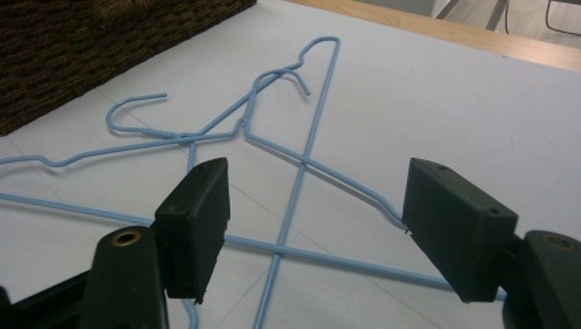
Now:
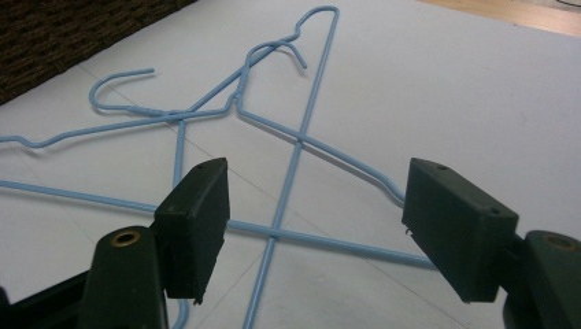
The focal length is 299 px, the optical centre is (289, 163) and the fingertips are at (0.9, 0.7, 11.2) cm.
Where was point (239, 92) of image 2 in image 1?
[246, 116]
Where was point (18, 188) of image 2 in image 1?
[38, 204]
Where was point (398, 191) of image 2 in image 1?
[395, 211]
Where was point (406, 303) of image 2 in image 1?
[403, 318]
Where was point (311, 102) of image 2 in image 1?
[314, 127]
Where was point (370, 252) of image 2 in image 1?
[369, 269]
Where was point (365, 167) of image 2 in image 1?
[364, 189]
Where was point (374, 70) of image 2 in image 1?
[373, 97]
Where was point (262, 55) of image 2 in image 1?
[268, 82]
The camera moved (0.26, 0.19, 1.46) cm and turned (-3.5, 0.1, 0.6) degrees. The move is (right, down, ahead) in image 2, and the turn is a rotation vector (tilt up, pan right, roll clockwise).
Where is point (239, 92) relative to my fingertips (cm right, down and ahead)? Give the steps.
Match in image 1: (246, 116)
Lens distortion: small
Without the rotation = (246, 116) rotated by (3.5, -0.1, -0.6) degrees = (244, 98)
Shift in y = 98 - 92 = 6 px, too small to triangulate
Depth ≈ 25.7 cm
Right of the camera = (x - centre x) · depth / focal length = (239 - 289) · 25.7 / 299 = -4.3 cm
Down from the camera = (y - centre y) · depth / focal length = (92 - 163) · 25.7 / 299 = -6.1 cm
From the fingertips = (right, down, depth) - fingertips = (-4.3, -6.1, 25.7) - (0.9, 0.7, 11.2) = (-5.2, -6.8, 14.5) cm
Between the fingers? no
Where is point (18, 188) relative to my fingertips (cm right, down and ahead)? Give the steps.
Match in image 1: (38, 204)
Lens distortion: small
Without the rotation = (38, 204) rotated by (3.5, -0.1, -0.6) degrees = (39, 188)
Shift in x = 39 - 18 = 21 px
Pixels from centre = 39 - 289 = -250 px
Depth = (focal length · move right - pixels from centre · move ahead) / shift = (299 · 0.26 - (-250) · 1.46) / 21 = (77.74 - (-365)) / 21 = 442.74 / 21 = 21.1 cm
Right of the camera ≈ -19.4 cm
Down from the camera ≈ 1.8 cm
From the fingertips = (right, down, depth) - fingertips = (-19.4, 1.8, 21.1) - (0.9, 0.7, 11.2) = (-20.3, 1.1, 9.9) cm
Between the fingers? no
